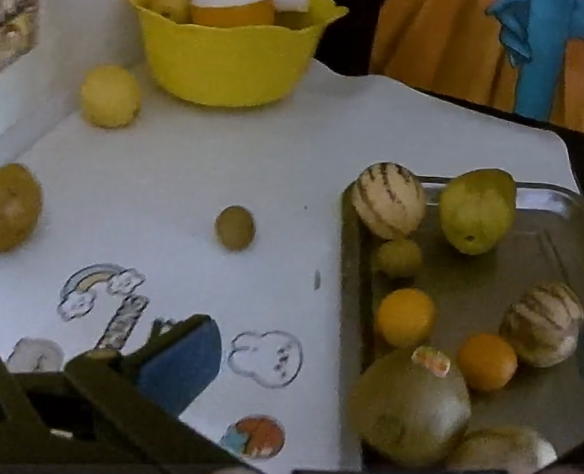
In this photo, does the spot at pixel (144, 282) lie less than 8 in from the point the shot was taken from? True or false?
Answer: false
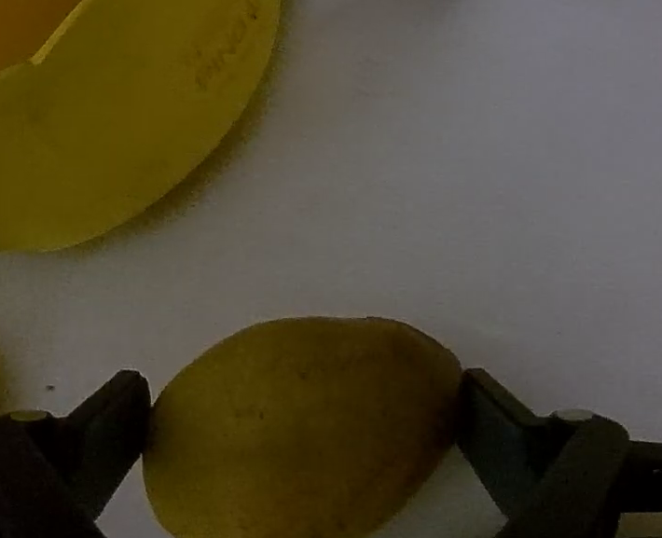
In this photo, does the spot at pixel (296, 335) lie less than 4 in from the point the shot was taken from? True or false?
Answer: false
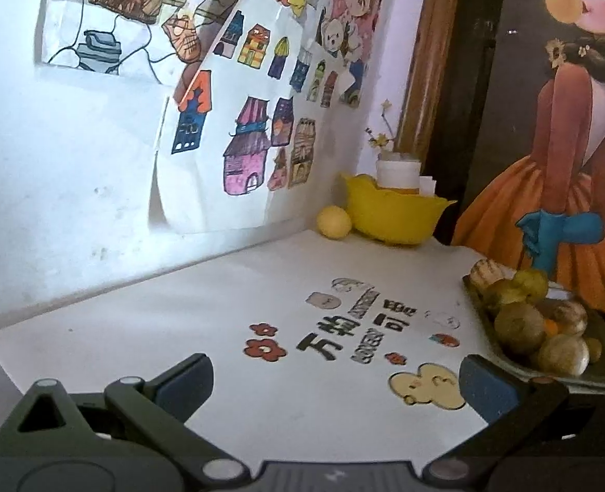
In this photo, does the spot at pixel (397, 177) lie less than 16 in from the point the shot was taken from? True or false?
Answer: false
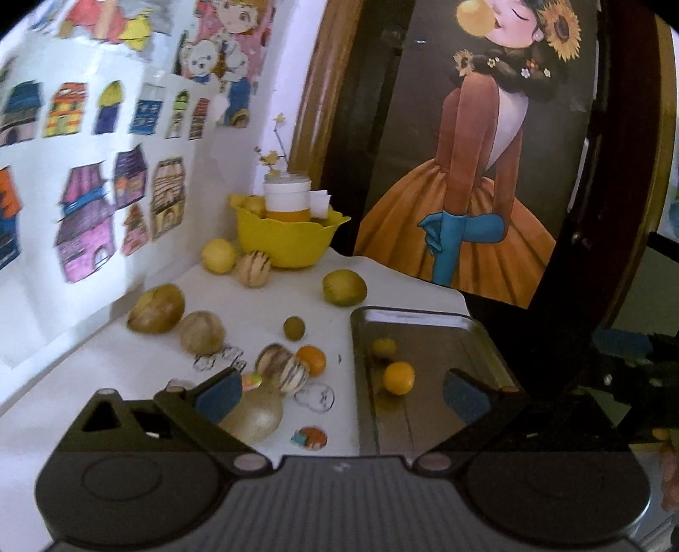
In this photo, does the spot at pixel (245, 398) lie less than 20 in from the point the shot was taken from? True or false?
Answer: true
